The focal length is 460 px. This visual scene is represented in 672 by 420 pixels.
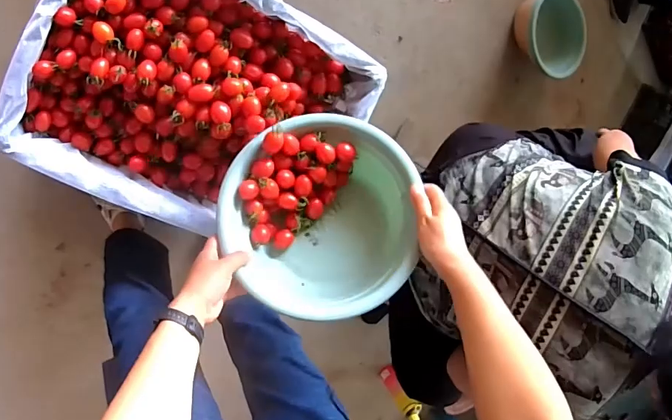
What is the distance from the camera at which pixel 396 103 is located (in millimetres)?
1168

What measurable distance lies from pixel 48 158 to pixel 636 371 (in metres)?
0.894

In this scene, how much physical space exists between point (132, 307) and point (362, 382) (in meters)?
1.260

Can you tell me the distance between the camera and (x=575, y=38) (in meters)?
1.305

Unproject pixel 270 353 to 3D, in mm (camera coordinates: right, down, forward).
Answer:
(-106, 241, 731)

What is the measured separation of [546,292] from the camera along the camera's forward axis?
0.608 metres

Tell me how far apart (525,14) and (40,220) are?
1.385m

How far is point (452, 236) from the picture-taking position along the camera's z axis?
51.7 cm

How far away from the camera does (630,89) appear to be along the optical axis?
1.540 m

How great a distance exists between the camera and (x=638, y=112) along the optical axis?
1.540 meters

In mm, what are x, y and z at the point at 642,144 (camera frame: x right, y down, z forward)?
(1290, -285, 1565)

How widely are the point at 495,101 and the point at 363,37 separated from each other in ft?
1.634

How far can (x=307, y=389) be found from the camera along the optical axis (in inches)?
25.75

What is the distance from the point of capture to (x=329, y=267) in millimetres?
655

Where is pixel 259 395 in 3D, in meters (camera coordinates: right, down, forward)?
(-0.115, 0.294, 0.674)

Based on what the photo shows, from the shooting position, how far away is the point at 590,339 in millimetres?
564
